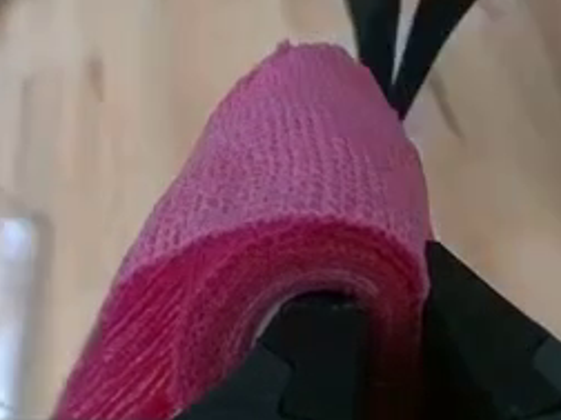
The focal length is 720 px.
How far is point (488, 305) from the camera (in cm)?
8.2
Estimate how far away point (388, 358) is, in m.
0.087
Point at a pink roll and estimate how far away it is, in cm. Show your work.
Location: (288, 216)
Opposite edges: (148, 222), (425, 288)
Size in pixels = √((425 - 148)² + (288 - 222)²) = 285 px
Physical size ≈ 3.7 cm
Depth = focal length · physical size / size in pixels = 720 · 3.7 / 285 = 9.3 cm
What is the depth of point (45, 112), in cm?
50.7
